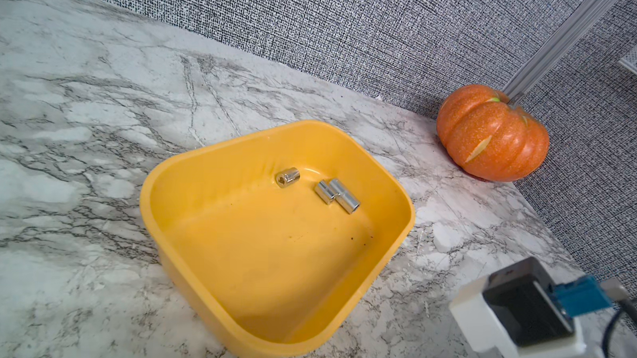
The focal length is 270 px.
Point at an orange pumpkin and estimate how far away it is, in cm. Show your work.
Pixel: (494, 139)
Opposite edges: (445, 100), (532, 171)
Size in pixels = sqrt((532 - 445)**2 + (171 - 100)**2) = 112 px
Real size ~ 20.6 cm
Depth = focal length * real size / size in pixels = 270 * 20.6 / 112 = 49.7 cm
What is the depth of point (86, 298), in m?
0.174
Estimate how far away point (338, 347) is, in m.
0.226
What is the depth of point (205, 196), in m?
0.235
